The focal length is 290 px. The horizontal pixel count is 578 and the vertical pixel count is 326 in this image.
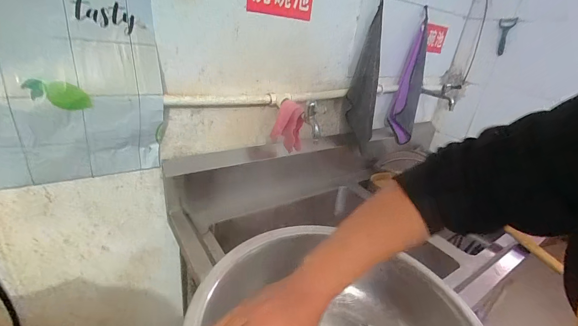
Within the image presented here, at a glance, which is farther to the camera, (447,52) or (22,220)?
(447,52)

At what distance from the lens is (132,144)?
62.9cm

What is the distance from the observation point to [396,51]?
98.6 centimetres

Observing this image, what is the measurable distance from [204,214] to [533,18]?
129.4 centimetres

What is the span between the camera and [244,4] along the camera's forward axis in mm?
669

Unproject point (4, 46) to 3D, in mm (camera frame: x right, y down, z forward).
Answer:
(-443, -182, 445)

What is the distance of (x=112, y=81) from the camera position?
0.541 meters

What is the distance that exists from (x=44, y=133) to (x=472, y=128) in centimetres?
141.4

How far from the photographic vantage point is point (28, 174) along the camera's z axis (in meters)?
0.550

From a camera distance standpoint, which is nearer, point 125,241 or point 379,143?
point 125,241

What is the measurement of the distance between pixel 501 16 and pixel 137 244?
4.726ft

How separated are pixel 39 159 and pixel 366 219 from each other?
603mm

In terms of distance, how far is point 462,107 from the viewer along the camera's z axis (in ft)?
3.996

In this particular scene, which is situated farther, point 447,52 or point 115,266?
point 447,52

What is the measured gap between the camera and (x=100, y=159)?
0.608 meters

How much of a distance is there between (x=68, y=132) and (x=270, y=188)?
484mm

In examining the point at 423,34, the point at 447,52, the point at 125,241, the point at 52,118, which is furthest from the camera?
the point at 447,52

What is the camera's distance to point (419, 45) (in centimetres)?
97.5

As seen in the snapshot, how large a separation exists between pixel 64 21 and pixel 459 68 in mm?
1326

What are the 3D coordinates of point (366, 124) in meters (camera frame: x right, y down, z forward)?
(0.278, -0.137, 1.026)

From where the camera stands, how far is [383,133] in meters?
1.093

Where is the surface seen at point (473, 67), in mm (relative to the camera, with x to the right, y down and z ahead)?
(750, -387, 1161)

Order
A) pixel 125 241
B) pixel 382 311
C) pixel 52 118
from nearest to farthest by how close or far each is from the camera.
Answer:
1. pixel 382 311
2. pixel 52 118
3. pixel 125 241
